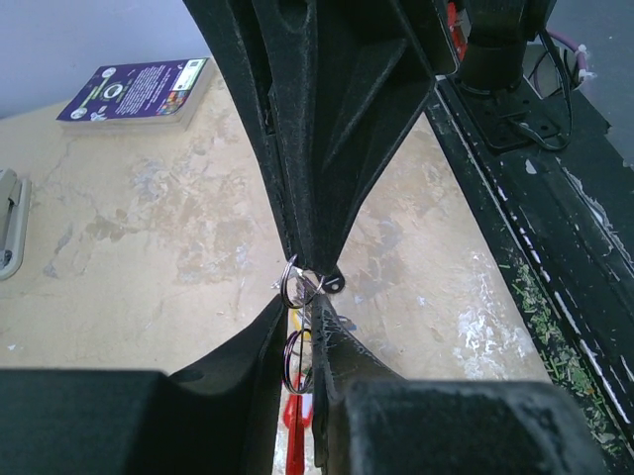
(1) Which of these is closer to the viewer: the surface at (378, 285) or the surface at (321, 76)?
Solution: The surface at (321, 76)
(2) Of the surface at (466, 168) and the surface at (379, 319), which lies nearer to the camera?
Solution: The surface at (379, 319)
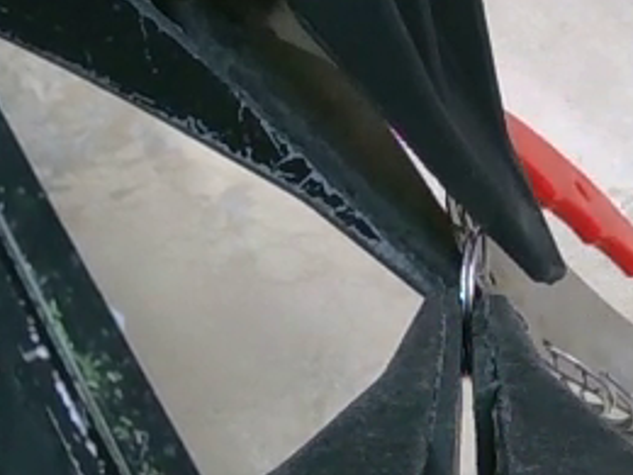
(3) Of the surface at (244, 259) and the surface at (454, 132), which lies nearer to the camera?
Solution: The surface at (454, 132)
